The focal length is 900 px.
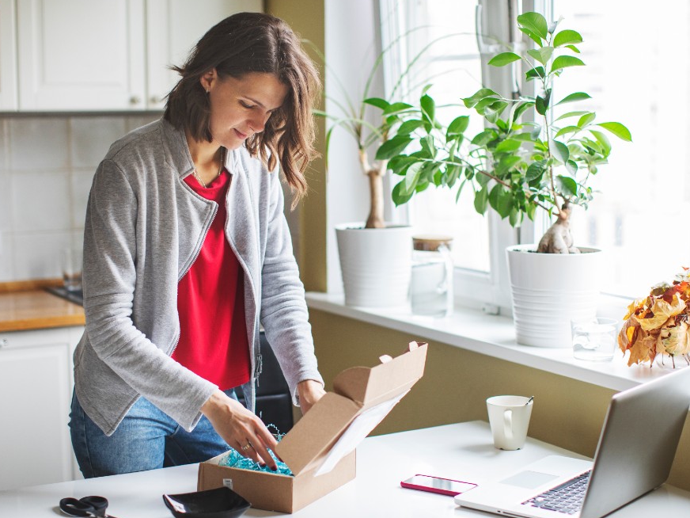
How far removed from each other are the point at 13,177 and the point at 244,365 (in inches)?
64.1

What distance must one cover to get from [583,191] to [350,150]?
103 centimetres

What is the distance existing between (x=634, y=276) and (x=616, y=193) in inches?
7.4

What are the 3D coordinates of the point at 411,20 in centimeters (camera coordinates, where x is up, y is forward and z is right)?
(69, 264, 19)

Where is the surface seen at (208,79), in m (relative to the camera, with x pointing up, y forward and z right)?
(0.33, 1.65, -0.25)

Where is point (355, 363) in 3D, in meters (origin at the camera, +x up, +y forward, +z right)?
(-0.30, 2.63, 0.03)

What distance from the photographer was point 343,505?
4.71ft

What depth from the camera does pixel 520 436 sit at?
1.74 m

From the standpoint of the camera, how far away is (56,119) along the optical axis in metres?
3.10

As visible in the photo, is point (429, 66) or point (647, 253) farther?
point (429, 66)

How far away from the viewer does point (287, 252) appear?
6.22 feet

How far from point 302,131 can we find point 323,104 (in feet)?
3.44

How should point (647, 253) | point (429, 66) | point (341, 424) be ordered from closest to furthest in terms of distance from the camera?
point (341, 424)
point (647, 253)
point (429, 66)

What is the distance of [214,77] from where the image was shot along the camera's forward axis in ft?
5.39

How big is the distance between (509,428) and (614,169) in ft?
2.16

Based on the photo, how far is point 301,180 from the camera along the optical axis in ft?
5.99

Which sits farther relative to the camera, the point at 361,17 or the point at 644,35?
the point at 361,17

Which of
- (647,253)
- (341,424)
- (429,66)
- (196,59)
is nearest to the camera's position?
(341,424)

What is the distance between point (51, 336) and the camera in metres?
2.58

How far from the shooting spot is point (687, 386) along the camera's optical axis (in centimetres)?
147

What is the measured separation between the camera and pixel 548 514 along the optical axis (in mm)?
1369

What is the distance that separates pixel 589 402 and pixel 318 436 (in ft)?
2.20

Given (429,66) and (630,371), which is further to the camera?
(429,66)
